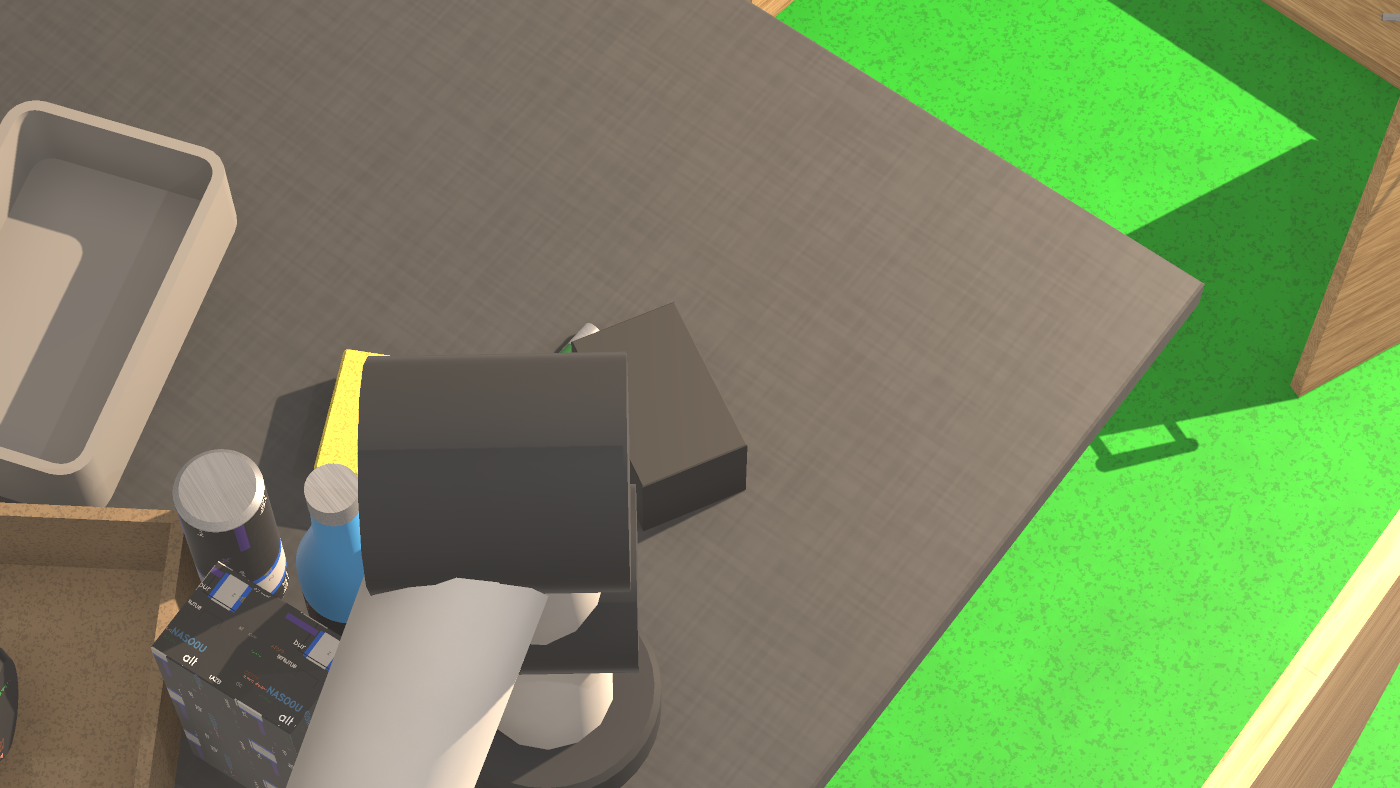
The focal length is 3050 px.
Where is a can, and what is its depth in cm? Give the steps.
Position in the image: (230, 519)
Edges: (187, 541), (273, 517)
Size in pixels = sqrt((273 - 187)^2 + (541 - 517)^2) = 89 px
Real size ≈ 5.1 cm
Depth = focal length * real size / size in pixels = 3050 * 5.1 / 89 = 174.8 cm
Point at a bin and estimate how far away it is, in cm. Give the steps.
Position in the image: (95, 290)
Edges: (118, 123), (118, 482)
Size in pixels = 482 - 123 = 359 px
Real size ≈ 23.5 cm
Depth = focal length * real size / size in pixels = 3050 * 23.5 / 359 = 199.7 cm
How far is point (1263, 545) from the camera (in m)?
2.74
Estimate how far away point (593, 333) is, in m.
1.89
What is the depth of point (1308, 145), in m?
2.94
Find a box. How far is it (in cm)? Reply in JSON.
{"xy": [244, 676], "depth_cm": 167.1}
